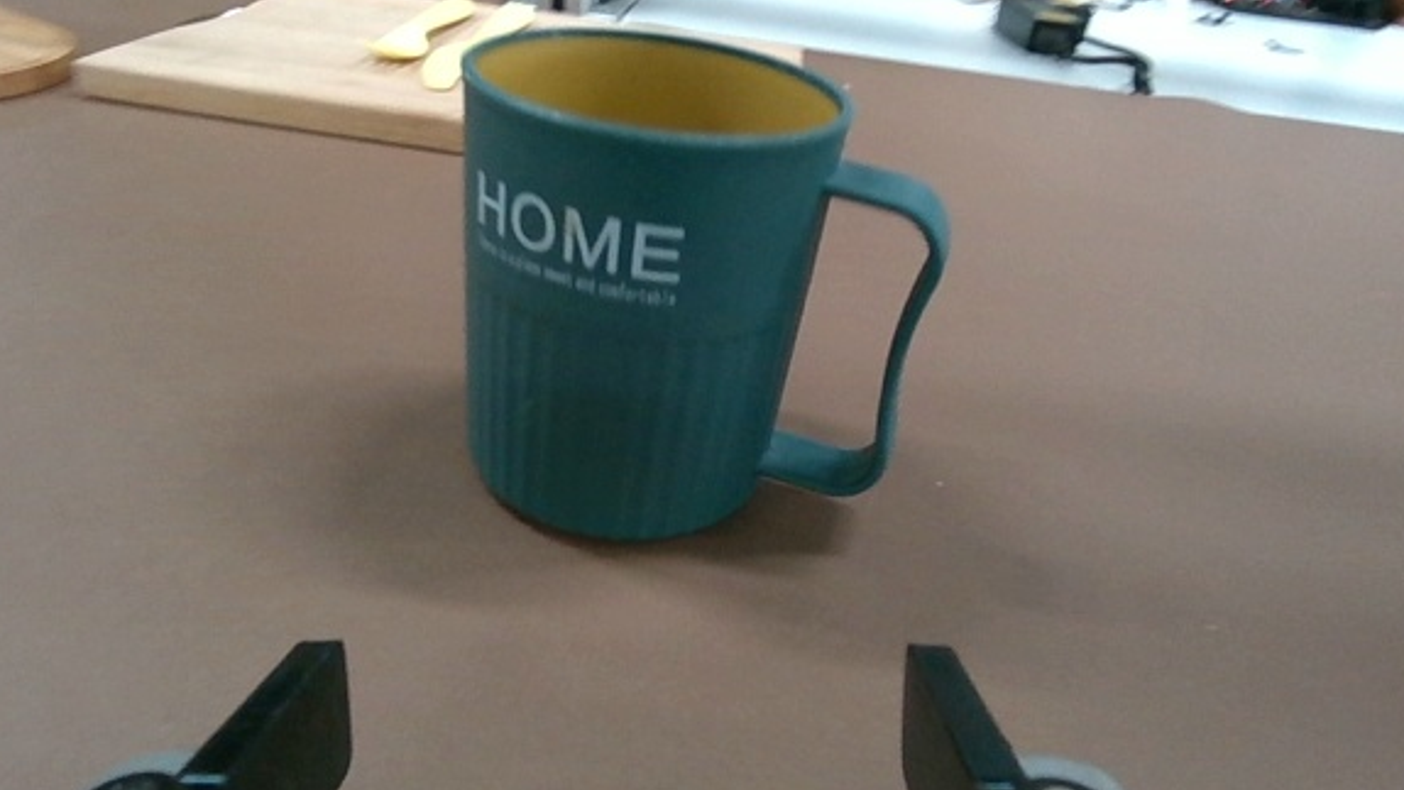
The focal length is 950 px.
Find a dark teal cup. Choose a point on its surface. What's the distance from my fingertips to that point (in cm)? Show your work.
Where the fingertips would meet: pixel (626, 699), depth ≈ 16.4 cm
Dark teal cup: pixel (654, 177), depth ≈ 16.5 cm
Ahead = object depth − fingertip depth = 16.5 − 16.4 = 0.1 cm
Right of the fingertips ≈ 0.5 cm
Down from the fingertips ≈ -9.1 cm
Straight-line distance = √(ahead² + right² + down²) = √(0.1² + 0.5² + (-9.1)²) = 9.1 cm
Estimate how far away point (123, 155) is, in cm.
37.7
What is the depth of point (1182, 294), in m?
0.36
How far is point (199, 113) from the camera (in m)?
0.42
